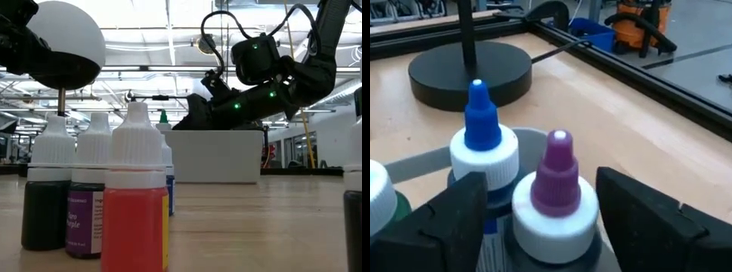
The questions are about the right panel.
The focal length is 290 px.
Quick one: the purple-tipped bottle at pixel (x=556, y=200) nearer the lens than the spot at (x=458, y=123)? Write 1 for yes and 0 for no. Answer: 1
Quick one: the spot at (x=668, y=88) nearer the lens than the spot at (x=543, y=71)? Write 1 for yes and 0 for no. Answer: 1
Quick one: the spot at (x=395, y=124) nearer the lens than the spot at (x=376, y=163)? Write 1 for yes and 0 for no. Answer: 0
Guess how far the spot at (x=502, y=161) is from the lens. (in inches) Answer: 4.0
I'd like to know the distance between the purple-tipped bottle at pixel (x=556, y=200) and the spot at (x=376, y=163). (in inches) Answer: 2.5
